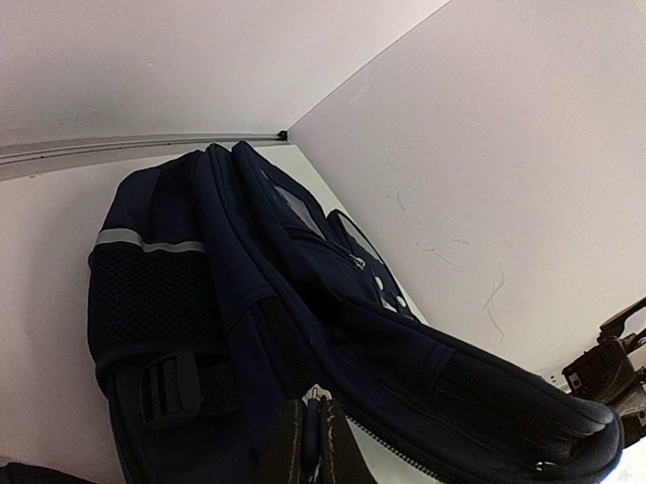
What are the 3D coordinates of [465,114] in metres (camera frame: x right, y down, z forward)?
(0.342, -0.274, 0.692)

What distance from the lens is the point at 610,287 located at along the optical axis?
65.9 centimetres

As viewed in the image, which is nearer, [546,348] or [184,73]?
[184,73]

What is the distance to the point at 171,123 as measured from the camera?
423mm

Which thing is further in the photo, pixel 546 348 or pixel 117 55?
pixel 546 348

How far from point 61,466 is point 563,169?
0.936 meters

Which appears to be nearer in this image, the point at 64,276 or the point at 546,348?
the point at 64,276

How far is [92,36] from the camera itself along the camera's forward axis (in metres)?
0.205

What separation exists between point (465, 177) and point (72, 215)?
74.5 cm

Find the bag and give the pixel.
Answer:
[192,292]

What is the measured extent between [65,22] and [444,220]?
0.778 metres

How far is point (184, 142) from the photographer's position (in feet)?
1.483

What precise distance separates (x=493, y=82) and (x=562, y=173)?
0.878 ft

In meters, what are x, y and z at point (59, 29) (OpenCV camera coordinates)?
(-0.189, -0.152, 0.173)

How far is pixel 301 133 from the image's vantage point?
2.667 ft

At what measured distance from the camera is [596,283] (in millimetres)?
672

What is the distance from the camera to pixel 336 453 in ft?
0.211

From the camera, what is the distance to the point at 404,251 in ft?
2.666
